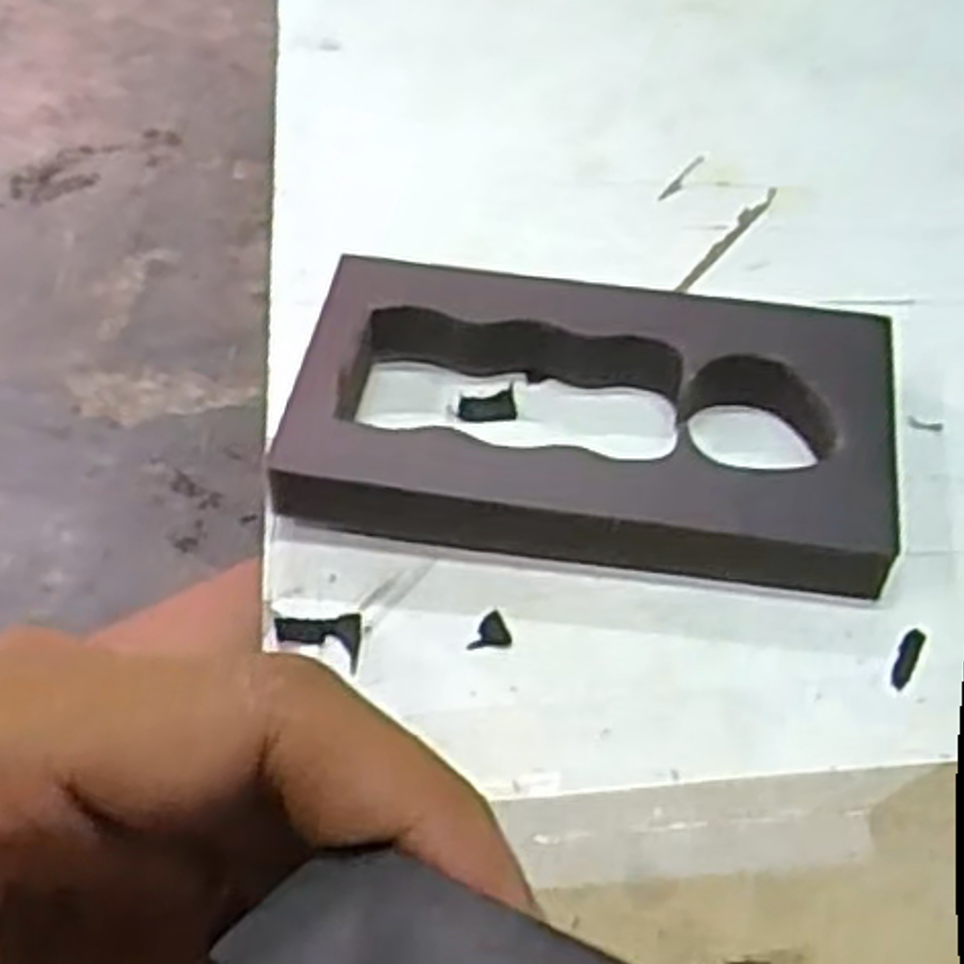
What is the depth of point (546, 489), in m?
0.302
